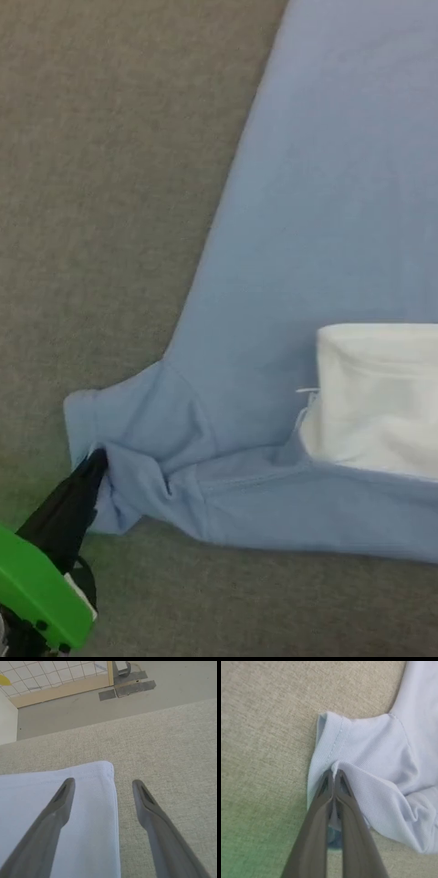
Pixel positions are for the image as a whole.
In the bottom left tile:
Query: How much more distant than the garment at (98, 775) is pixel (148, 694) in cm? No need to be exact. Spell it out.
Result: forty-eight centimetres
Query: How much more distant than pixel (180, 819) is pixel (24, 689) in cm? No need to be exact. Spell it out.
Result: forty-six centimetres
Query: How much more distant than pixel (42, 830) is pixel (0, 842) in cm? No need to be exact. Spell it out.
Result: nine centimetres
Query: How much more distant than pixel (150, 816) is pixel (14, 672) in cm? No need to be exact. Spell it out.
Result: forty-five centimetres
Query: How far is the garment at (98, 775) located from pixel (150, 816) in cm? No need to be exact. Spell it out.
Result: ten centimetres
Query: How much is the distance from pixel (148, 694) to pixel (42, 830) in cm? No need to be exact. Spell it out.
Result: seventy-two centimetres
